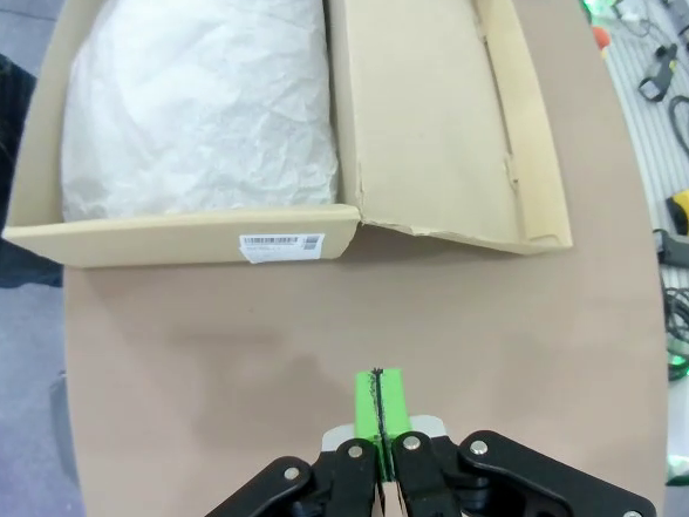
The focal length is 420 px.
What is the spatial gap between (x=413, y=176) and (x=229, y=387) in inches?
8.03

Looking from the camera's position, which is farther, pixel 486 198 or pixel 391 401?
pixel 486 198

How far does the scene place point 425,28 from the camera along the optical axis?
31.7 cm

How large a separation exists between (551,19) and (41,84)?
0.55 meters

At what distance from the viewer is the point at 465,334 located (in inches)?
13.49

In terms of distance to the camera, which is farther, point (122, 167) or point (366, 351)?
point (366, 351)

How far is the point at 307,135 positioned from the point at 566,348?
0.980 ft

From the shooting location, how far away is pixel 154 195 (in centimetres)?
23.4

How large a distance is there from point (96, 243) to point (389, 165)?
18.1 centimetres

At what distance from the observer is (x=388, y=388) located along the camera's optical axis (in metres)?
0.13

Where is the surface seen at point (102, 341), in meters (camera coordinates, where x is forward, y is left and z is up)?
(0.295, 0.193, -0.064)

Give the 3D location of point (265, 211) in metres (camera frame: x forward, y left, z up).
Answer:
(0.214, 0.041, 0.024)

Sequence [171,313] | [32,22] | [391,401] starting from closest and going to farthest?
[391,401] < [171,313] < [32,22]

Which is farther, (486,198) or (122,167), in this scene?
(486,198)

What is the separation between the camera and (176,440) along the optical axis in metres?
0.29

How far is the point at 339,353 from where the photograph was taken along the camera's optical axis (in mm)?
323

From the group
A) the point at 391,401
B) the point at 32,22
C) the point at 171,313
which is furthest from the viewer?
the point at 32,22

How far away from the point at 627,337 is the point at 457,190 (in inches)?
10.31

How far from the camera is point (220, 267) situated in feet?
1.05

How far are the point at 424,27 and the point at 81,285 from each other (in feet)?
1.16

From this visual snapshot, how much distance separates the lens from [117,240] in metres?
0.22

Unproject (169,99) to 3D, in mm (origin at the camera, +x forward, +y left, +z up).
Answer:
(238, 110, 101)

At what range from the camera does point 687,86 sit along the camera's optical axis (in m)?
0.64
